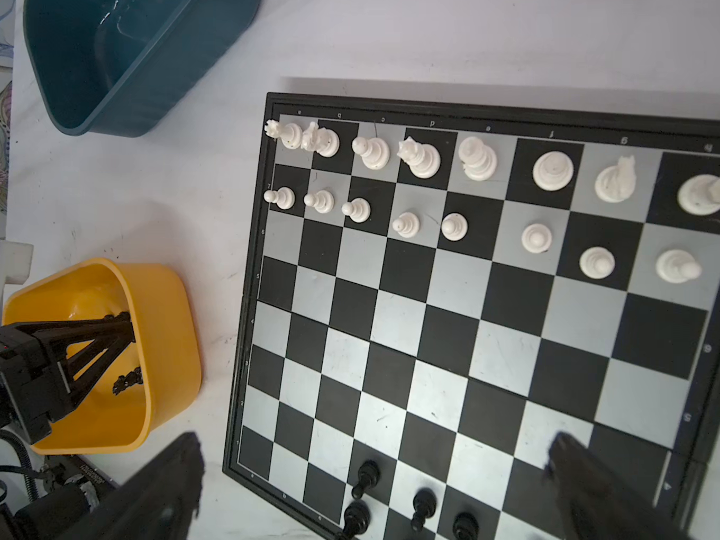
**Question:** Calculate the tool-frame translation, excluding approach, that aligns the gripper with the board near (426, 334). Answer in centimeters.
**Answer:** 3.8 cm right / 6.8 cm down

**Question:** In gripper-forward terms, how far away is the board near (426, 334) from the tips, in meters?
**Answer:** approximately 0.128 m

